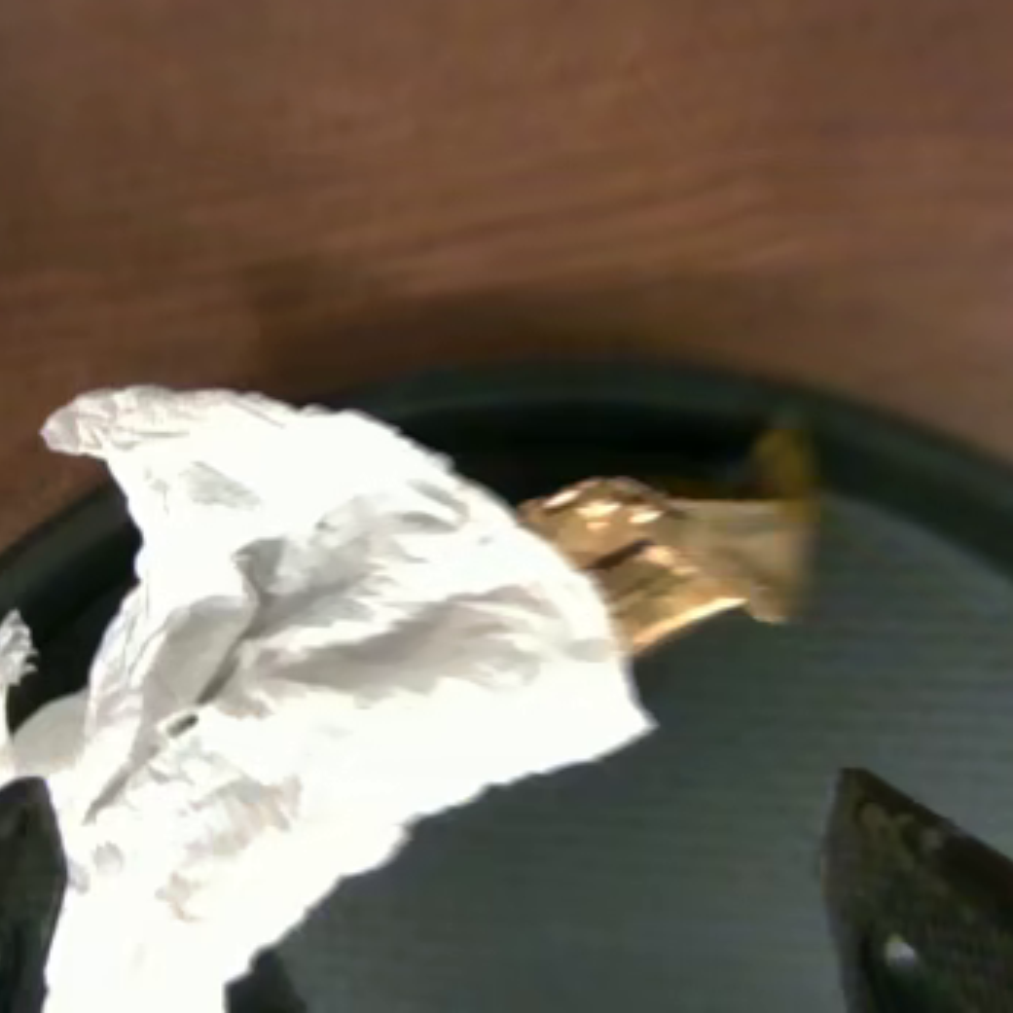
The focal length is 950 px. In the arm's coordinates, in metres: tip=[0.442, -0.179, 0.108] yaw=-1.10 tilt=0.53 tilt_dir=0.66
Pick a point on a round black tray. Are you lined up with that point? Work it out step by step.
Round black tray: at (1008, 664)
Spot straight below the gripper: (488, 701)
Error right in the image ≈ 0.106 m
Error up in the image ≈ 0.006 m
Image right, in the arm's axes = (cos(yaw), sin(yaw)) = (cos(-1.10), sin(-1.10)) = (0.454, -0.891)
Image up, in the arm's axes = (-sin(yaw), cos(yaw)) = (0.891, 0.454)
Move = error right × image right + error up × image up = 0.106 × (0.454, -0.891) + 0.006 × (0.891, 0.454) = (0.053, -0.092) m
Goal = tip + move = (0.442, -0.179) + (0.053, -0.092) = (0.495, -0.271) m
Distance to move = √(0.053² + (-0.092)²) = 0.106 m
Lined up (within 0.02 m)? 0.106 ≥ 0.02, so no
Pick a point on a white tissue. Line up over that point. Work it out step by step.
White tissue: at (360, 664)
Spot straight below the gripper: (488, 701)
Error right in the image ≈ -0.024 m
Error up in the image ≈ 0.006 m
Image right, in the arm's axes = (cos(yaw), sin(yaw)) = (cos(-1.10), sin(-1.10)) = (0.454, -0.891)
Image up, in the arm's axes = (-sin(yaw), cos(yaw)) = (0.891, 0.454)
Move = error right × image right + error up × image up = -0.024 × (0.454, -0.891) + 0.006 × (0.891, 0.454) = (-0.006, 0.024) m
Goal = tip + move = (0.442, -0.179) + (-0.006, 0.024) = (0.436, -0.155) m
Distance to move = √((-0.006)² + 0.024²) = 0.025 m
Lined up before moving (within 0.02 m)? 0.025 ≥ 0.02, so no
